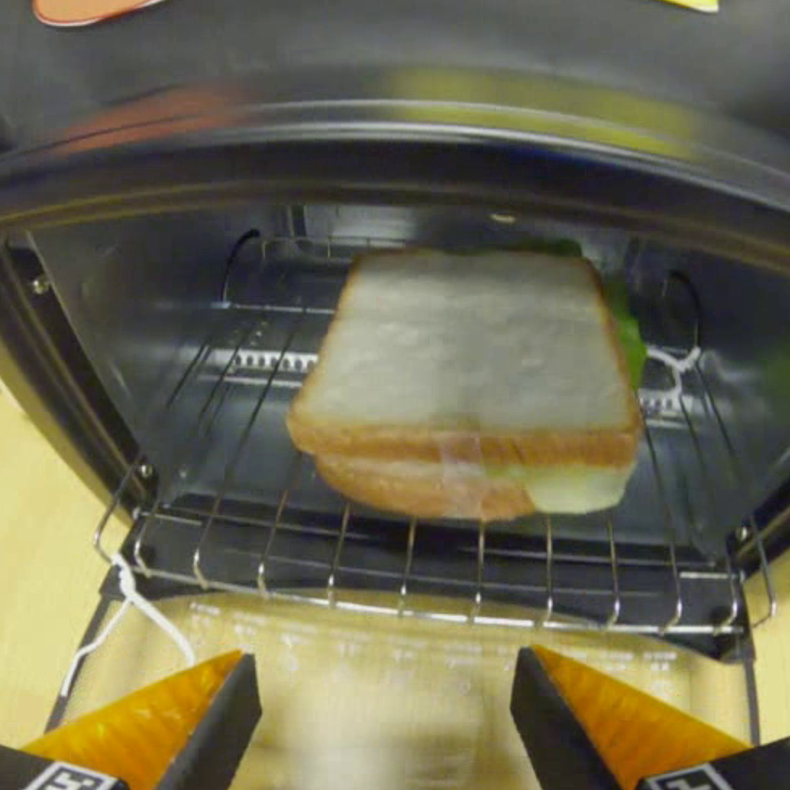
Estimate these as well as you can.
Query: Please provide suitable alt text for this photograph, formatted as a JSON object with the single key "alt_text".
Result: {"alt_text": "A sandwich on white bread with green leaves showing at its edge, resting on the wire rack of an open toaster oven."}
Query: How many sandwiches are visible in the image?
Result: There is one sandwich visible in the image.
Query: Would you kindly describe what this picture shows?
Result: The picture shows a gripper with orange and black fingers in front of an open toaster oven, in which a white-bread sandwich with a green leafy filling rests on a wire rack.
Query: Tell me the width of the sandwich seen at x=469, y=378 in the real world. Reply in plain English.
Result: The width across the sandwich seen at x=469, y=378 works out to 9.7cm.
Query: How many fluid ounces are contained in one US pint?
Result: 16 US fluid ounces
